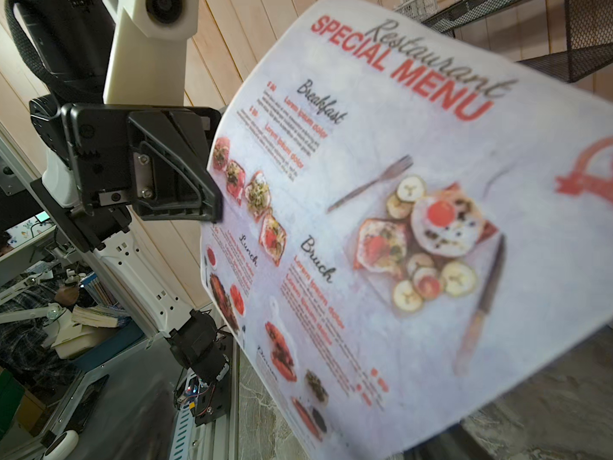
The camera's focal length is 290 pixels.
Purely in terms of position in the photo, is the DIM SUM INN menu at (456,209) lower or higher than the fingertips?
Higher.
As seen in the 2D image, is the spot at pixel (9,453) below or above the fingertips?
Below.
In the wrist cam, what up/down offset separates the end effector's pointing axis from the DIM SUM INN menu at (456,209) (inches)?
Up: 2.4 in.
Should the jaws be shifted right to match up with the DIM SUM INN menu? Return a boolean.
True
